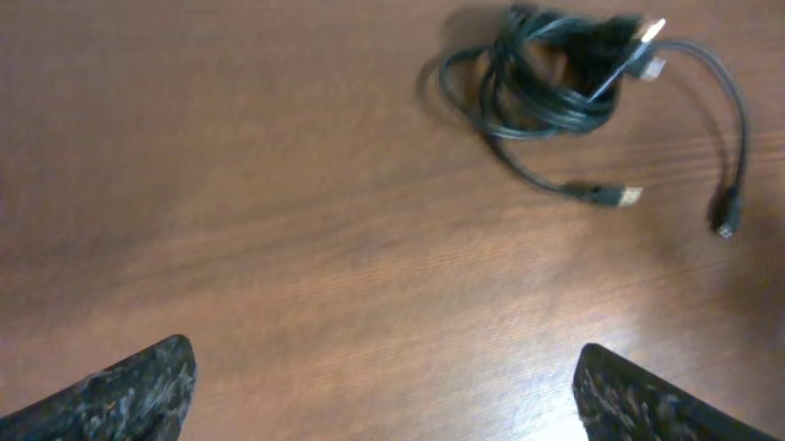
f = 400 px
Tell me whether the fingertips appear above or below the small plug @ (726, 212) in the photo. below
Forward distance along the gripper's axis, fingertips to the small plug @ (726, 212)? 224mm
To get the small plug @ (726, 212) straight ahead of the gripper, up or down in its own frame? down
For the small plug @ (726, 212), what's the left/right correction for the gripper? right: 274mm
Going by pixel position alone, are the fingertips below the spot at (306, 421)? no
